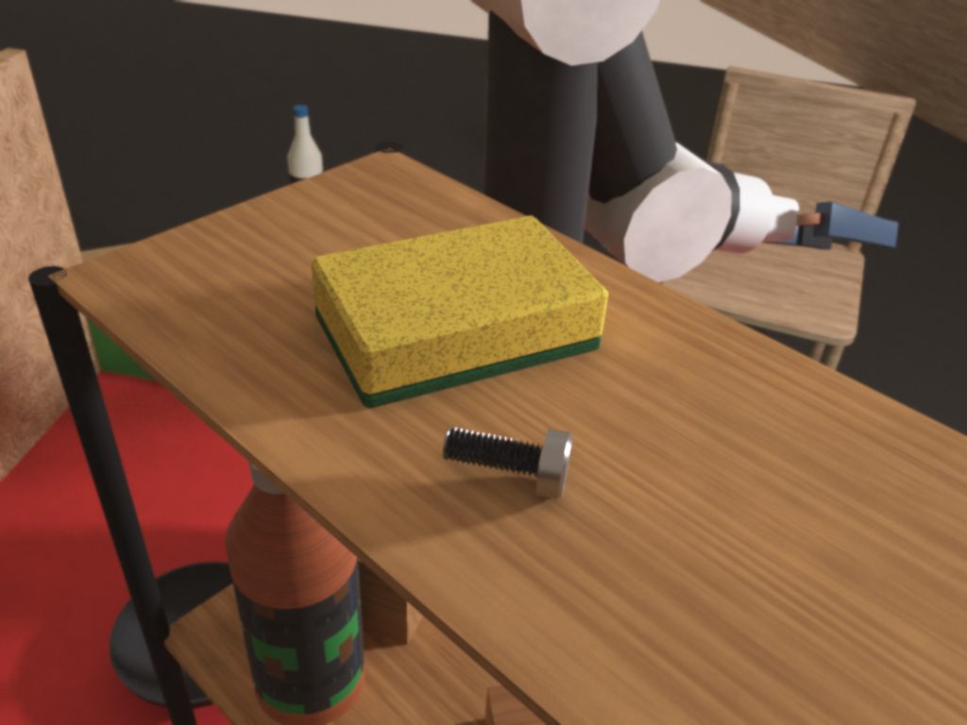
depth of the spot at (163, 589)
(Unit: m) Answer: 0.865
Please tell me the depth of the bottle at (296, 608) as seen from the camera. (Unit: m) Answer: 0.441
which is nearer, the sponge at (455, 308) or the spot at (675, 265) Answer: sponge at (455, 308)
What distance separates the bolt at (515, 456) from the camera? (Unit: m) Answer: 0.296
